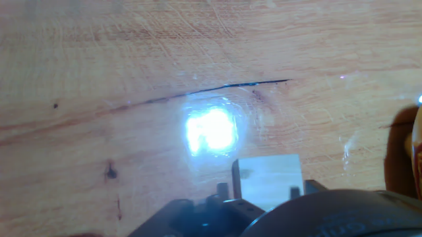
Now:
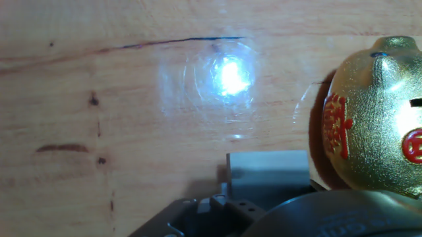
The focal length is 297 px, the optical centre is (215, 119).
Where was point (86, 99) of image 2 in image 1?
[101, 171]
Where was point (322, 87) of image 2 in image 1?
[392, 131]
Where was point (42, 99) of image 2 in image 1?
[44, 176]
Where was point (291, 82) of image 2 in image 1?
[355, 128]
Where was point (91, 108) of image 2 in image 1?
[109, 183]
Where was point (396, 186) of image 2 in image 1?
out of view
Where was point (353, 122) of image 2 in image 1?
out of view
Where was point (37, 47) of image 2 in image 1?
[37, 110]
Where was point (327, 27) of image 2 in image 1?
[385, 62]
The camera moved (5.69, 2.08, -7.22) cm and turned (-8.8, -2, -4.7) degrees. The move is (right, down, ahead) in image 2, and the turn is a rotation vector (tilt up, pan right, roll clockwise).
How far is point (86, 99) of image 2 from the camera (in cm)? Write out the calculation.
Match in image 1: (101, 171)
Lens distortion: small
Corrected for the turn = (101, 171) rotated by (8.8, 2, 4.7) degrees = (112, 116)
Shift in x = 112 - 86 = 26 px
Pixels from centre = 112 - 215 = -103 px
Depth = (focal length · move right - pixels from centre · move ahead) / shift = (297 · 5.69 - (-103) · (-7.22)) / 26 = (1689.93 - 743.66) / 26 = 946.27 / 26 = 36.4 cm
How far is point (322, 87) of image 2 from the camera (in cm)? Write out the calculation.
Match in image 1: (392, 131)
Lens distortion: small
Corrected for the turn = (392, 131) rotated by (8.8, 2, 4.7) degrees = (407, 100)
Shift in x = 407 - 322 = 85 px
Pixels from centre = 407 - 215 = 192 px
Depth = (focal length · move right - pixels from centre · move ahead) / shift = (297 · 5.69 - 192 · (-7.22)) / 85 = (1689.93 - (-1386.24)) / 85 = 3076.17 / 85 = 36.2 cm
